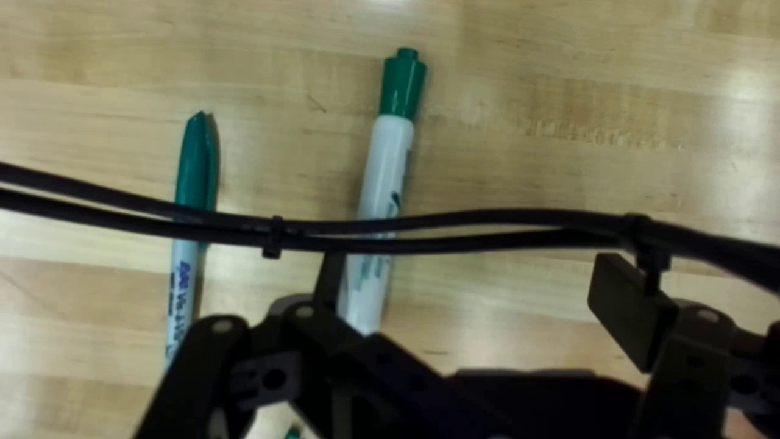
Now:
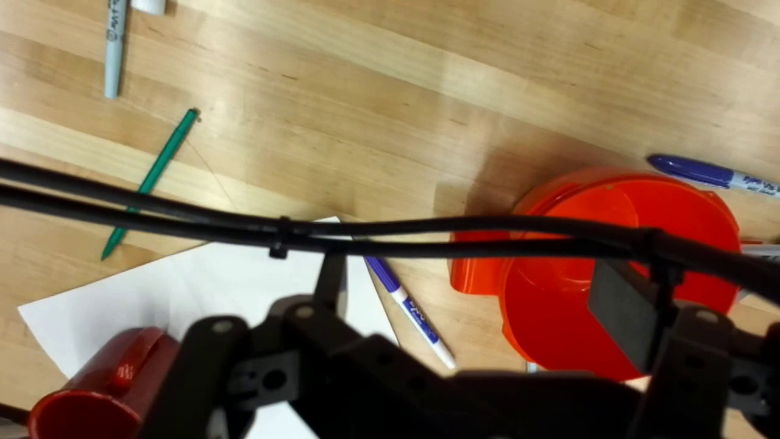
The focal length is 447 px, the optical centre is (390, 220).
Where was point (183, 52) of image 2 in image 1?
hidden
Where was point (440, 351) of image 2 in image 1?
out of view
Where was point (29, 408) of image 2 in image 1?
out of view
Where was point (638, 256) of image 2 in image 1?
on the gripper
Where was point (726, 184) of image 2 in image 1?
out of view
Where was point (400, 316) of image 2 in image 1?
out of view
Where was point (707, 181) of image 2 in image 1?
out of view
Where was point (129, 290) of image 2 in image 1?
out of view
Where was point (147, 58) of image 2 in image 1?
hidden
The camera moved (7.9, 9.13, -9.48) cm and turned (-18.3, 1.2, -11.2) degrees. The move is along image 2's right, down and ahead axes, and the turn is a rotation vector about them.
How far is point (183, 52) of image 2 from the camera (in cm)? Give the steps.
Same point in image 1: hidden, so can't triangulate
Depth: about 30.1 cm
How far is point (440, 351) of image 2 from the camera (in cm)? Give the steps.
Same point in image 1: out of view, so can't triangulate
Depth: about 37.5 cm
